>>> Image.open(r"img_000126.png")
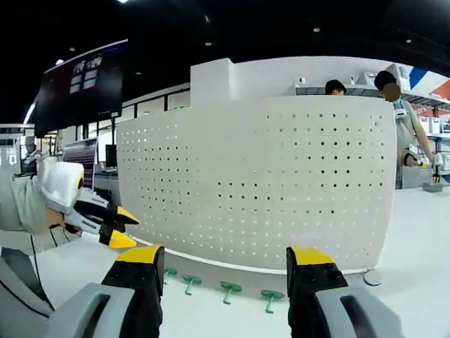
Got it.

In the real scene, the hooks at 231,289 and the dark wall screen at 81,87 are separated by 0.89 metres, point to point.
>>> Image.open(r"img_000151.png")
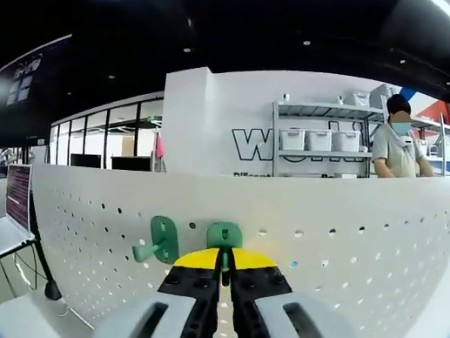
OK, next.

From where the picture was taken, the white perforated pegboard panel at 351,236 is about 0.11 metres away.
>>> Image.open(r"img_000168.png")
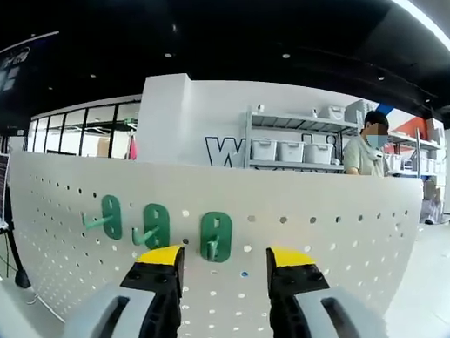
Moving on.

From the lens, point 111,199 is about 0.15 metres away.
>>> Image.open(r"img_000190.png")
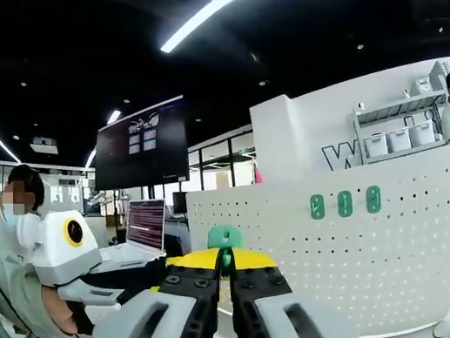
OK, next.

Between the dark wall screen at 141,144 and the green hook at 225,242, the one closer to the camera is the green hook.
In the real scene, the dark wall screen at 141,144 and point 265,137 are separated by 2.47 metres, point to point.
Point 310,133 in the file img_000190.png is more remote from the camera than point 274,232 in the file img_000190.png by 2.30 metres.
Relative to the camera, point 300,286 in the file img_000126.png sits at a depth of 0.07 metres.
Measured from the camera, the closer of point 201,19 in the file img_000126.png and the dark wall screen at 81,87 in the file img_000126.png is the dark wall screen at 81,87 in the file img_000126.png.
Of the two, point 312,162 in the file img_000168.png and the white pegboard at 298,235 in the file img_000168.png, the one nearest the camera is the white pegboard at 298,235 in the file img_000168.png.
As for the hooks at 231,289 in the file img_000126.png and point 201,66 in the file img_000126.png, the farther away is point 201,66 in the file img_000126.png.
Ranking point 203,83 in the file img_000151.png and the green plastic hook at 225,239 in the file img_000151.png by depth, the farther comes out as point 203,83 in the file img_000151.png.
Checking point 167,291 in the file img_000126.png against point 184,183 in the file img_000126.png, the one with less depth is point 167,291 in the file img_000126.png.
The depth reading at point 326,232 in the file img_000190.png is 0.27 metres.
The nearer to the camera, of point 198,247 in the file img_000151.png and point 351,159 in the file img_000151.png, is point 198,247 in the file img_000151.png.
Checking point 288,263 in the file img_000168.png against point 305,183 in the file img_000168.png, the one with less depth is point 288,263 in the file img_000168.png.
